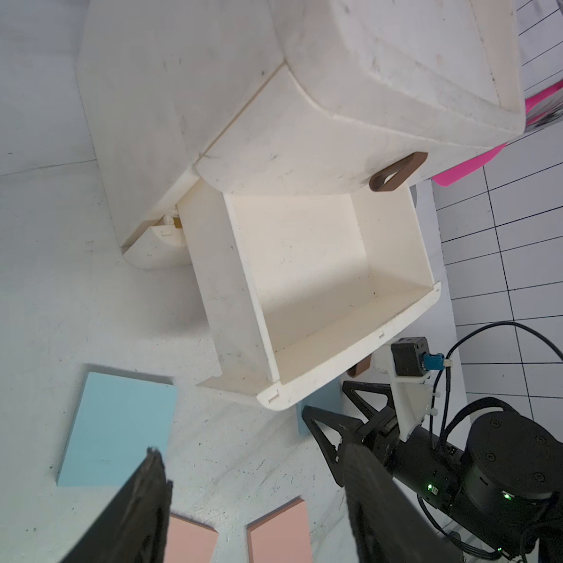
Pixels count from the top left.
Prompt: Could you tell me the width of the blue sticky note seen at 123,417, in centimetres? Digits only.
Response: 7.8

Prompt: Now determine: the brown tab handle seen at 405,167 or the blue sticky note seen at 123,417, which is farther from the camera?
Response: blue sticky note

